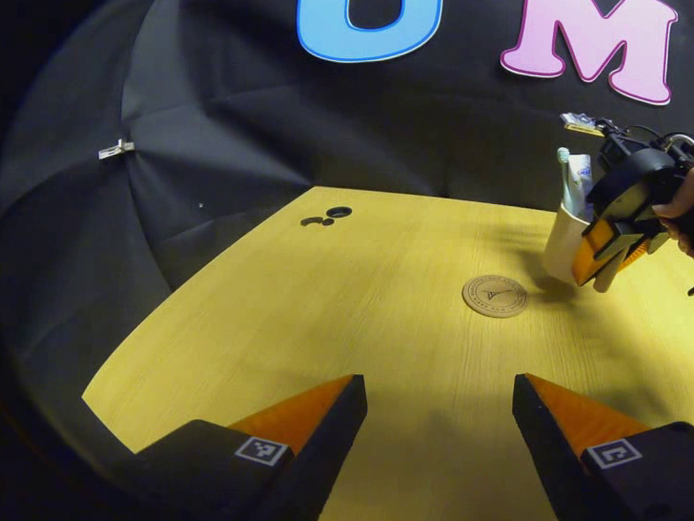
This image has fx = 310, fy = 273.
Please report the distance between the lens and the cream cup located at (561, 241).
The estimated depth of the cream cup located at (561, 241) from the camera is 0.290 metres.

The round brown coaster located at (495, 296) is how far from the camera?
The depth of the round brown coaster located at (495, 296) is 0.355 metres.

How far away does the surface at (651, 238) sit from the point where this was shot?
The camera is separated from the surface at (651, 238) by 0.195 metres.

